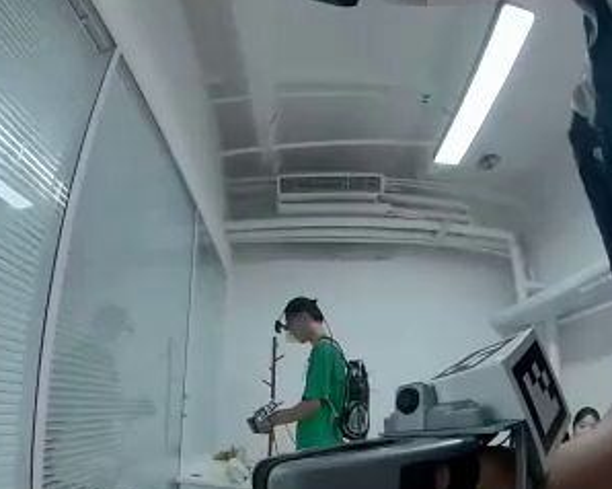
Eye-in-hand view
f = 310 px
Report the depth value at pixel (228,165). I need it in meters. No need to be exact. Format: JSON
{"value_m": 3.02}

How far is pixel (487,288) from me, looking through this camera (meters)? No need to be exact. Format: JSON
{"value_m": 3.33}

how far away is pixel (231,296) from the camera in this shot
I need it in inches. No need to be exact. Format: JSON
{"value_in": 114}

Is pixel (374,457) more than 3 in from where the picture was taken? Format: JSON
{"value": true}

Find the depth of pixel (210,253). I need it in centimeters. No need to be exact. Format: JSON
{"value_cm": 222}

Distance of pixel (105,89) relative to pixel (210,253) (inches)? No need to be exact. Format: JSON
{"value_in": 56}

